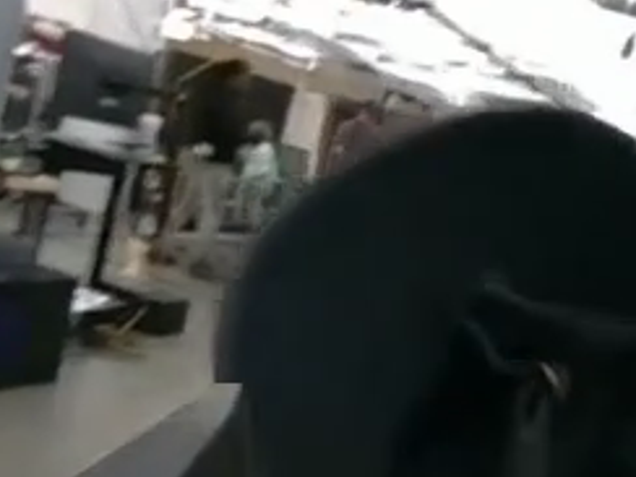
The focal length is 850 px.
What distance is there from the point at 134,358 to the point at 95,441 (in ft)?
3.66

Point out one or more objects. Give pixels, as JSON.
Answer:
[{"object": "hat", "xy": [475, 345]}]

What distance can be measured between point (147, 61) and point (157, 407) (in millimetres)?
2010

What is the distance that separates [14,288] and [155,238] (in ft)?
6.93

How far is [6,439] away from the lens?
3247mm

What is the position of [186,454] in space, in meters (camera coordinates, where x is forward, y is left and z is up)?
(0.085, 0.013, -0.021)

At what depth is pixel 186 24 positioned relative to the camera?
567.3cm

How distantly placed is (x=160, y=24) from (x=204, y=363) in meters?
2.29

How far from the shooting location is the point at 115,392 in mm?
3971

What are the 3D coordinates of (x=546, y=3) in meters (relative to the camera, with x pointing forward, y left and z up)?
(5.214, -1.428, 1.465)

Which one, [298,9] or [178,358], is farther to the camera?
[298,9]

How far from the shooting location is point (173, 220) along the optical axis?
18.686ft

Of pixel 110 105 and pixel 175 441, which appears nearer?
pixel 175 441

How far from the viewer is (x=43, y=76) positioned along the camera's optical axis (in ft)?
14.62

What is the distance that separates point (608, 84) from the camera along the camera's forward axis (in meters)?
5.15

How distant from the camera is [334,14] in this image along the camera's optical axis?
18.222 feet

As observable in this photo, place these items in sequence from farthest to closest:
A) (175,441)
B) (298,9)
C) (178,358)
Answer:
(298,9) → (178,358) → (175,441)

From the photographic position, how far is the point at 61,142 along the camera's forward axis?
4.57 metres
